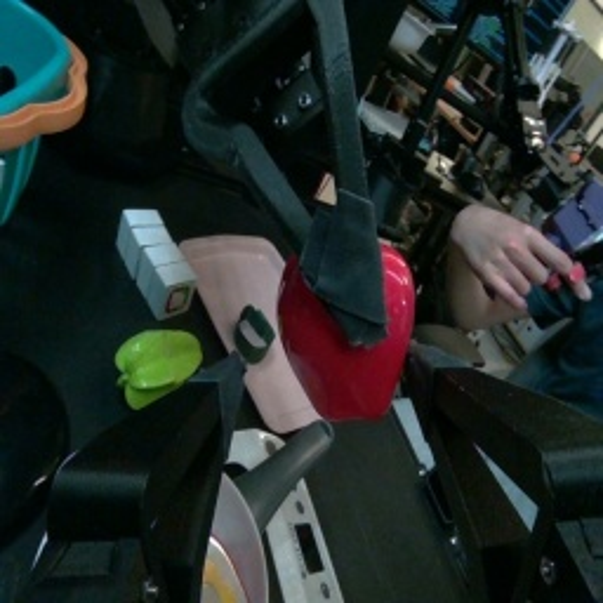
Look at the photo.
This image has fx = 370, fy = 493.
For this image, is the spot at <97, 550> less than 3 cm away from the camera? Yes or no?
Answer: no
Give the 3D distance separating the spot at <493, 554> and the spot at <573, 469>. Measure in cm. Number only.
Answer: 3.8
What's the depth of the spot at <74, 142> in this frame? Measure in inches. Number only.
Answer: 16.5
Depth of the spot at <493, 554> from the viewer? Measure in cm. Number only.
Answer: 9.8
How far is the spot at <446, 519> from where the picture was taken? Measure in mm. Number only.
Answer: 388
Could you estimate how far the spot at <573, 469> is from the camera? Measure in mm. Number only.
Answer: 70
